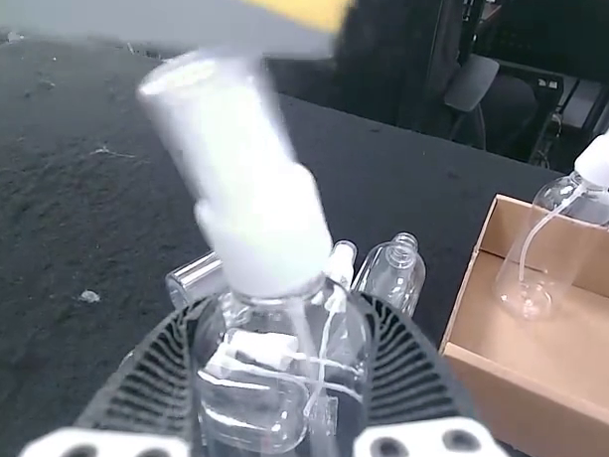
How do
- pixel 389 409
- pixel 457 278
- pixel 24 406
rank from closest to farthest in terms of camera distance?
pixel 389 409 < pixel 24 406 < pixel 457 278

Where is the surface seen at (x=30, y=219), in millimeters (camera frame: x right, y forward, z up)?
(-251, 416, 9)

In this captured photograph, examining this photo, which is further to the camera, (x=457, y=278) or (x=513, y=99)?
(x=513, y=99)

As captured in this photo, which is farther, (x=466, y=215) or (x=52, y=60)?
(x=52, y=60)

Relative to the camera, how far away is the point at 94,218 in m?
0.420

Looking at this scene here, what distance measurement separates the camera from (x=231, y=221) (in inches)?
3.65

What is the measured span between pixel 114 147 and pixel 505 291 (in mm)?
427

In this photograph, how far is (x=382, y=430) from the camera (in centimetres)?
8.0

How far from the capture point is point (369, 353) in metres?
0.104

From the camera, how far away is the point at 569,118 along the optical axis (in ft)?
5.214

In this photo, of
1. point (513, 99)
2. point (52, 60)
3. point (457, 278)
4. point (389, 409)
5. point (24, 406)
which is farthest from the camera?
point (513, 99)

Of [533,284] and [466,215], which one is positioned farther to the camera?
[466,215]

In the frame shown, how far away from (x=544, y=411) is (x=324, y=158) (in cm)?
34.9

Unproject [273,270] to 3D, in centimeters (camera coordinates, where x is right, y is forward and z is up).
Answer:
(-0.7, 9.9, -0.9)

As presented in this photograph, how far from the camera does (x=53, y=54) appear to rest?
707 mm

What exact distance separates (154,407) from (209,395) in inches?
0.75

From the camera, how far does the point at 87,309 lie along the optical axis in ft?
1.118

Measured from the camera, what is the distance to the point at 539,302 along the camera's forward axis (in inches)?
14.01

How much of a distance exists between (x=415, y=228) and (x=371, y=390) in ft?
1.168

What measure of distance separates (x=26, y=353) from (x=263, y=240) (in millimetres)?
294

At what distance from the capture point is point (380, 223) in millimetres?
440

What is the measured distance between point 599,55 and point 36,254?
170.3 centimetres

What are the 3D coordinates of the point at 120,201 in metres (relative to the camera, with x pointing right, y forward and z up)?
(-0.179, 0.441, 0.027)
